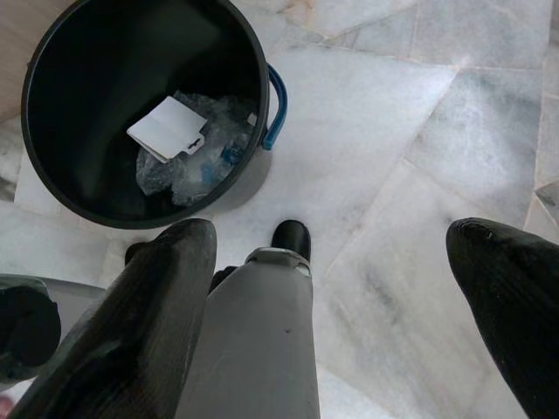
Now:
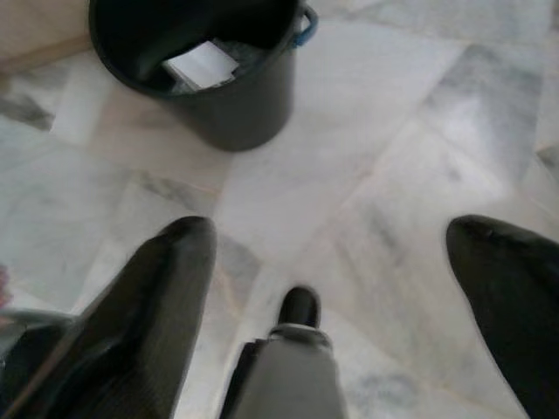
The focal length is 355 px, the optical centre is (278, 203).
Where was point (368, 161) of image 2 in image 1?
[357, 213]
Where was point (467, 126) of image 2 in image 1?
[461, 166]
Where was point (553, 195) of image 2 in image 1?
[555, 236]
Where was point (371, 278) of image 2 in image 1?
[369, 337]
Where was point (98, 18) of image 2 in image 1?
[30, 126]
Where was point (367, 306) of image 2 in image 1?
[367, 367]
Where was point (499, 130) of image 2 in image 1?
[496, 168]
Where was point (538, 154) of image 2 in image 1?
[537, 193]
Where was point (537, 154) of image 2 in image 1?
[537, 193]
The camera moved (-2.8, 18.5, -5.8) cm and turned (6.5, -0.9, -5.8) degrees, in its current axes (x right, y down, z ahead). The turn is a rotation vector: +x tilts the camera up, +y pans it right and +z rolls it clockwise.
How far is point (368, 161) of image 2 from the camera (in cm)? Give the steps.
In image 1: (357, 213)
Lens distortion: small
Without the rotation = (357, 213) rotated by (-6.5, 0.9, 5.8) degrees = (360, 262)
Shift in y = 262 − 161 = 101 px
Pixels from centre = 262 − 203 = 59 px
Depth = (focal length × move down − pixels from centre × move ahead) / shift = (355 × 18.5 − 59 × (-5.8)) / 101 = (6567.5 − (-342.2)) / 101 = 6909.7 / 101 = 68.4 cm
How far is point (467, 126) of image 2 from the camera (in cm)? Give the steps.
In image 1: (461, 166)
Lens distortion: small
Without the rotation = (461, 166) rotated by (-6.5, 0.9, 5.8) degrees = (468, 225)
Shift in y = 225 − 126 = 99 px
Pixels from centre = 225 − 203 = 22 px
Depth = (focal length × move down − pixels from centre × move ahead) / shift = (355 × 18.5 − 22 × (-5.8)) / 99 = (6567.5 − (-127.6)) / 99 = 6695.1 / 99 = 67.6 cm
